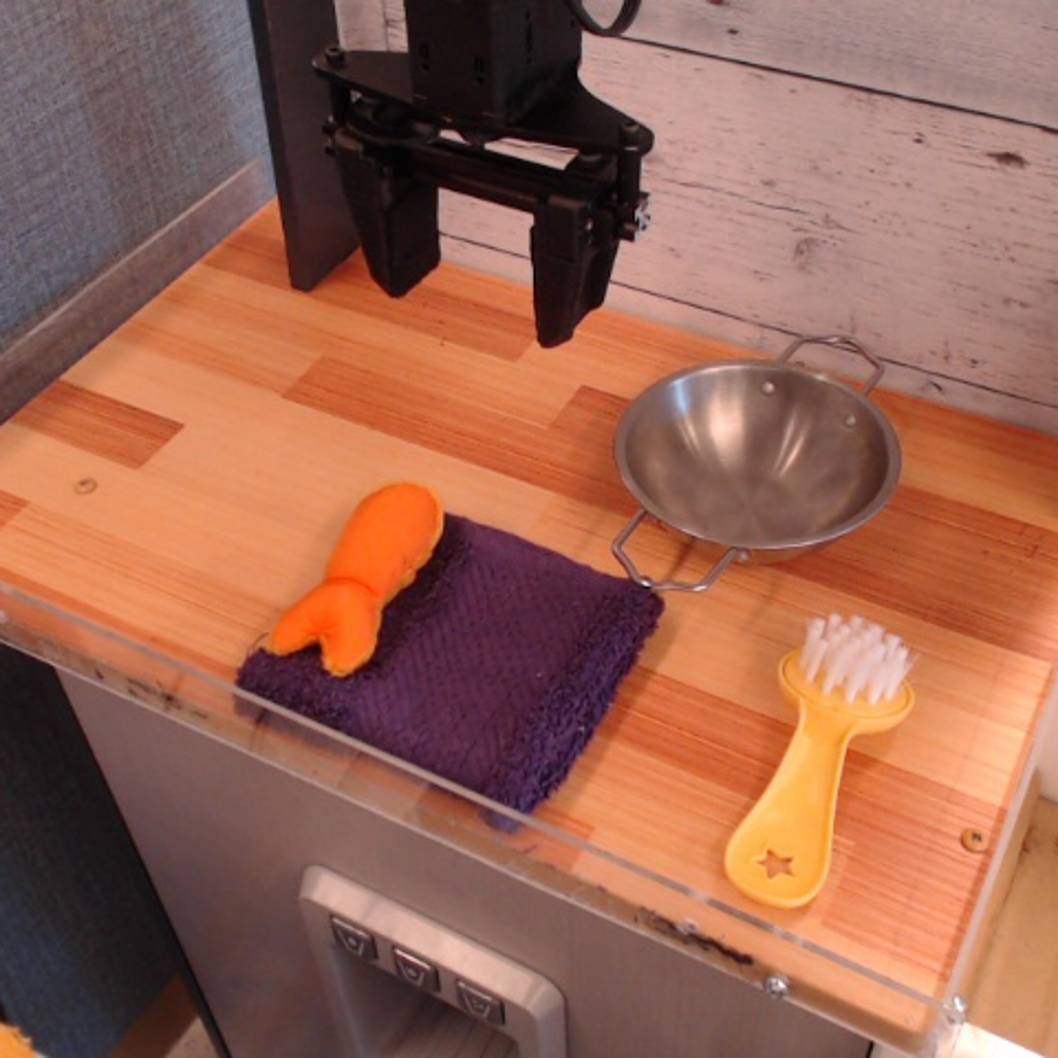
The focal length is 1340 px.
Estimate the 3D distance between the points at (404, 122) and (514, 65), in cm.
5.5
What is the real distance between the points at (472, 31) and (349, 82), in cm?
5.1
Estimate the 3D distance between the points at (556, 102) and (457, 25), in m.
0.036
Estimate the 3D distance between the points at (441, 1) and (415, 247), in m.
0.090
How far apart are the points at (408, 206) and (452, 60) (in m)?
0.063
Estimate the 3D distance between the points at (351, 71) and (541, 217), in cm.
7.0
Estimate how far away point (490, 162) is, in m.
0.371
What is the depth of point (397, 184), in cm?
38.9
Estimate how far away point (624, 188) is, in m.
0.353
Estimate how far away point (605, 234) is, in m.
0.362
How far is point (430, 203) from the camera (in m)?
0.409
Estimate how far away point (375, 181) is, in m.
0.378
